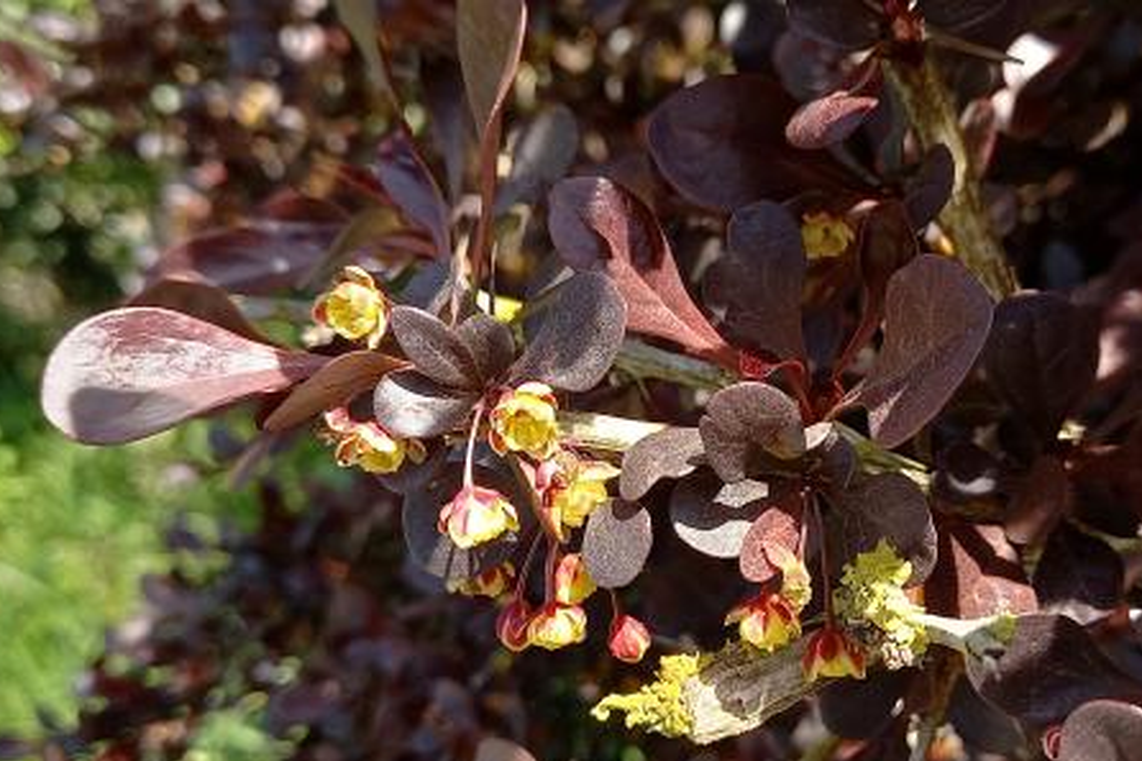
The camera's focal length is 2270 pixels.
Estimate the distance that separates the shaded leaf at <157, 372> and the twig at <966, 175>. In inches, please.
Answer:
3 in.
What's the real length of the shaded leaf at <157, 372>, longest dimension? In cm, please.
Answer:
2 cm.
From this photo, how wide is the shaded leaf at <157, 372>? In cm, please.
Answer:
1 cm.
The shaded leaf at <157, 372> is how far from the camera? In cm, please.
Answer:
18 cm.
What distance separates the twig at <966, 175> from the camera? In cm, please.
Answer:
22 cm.
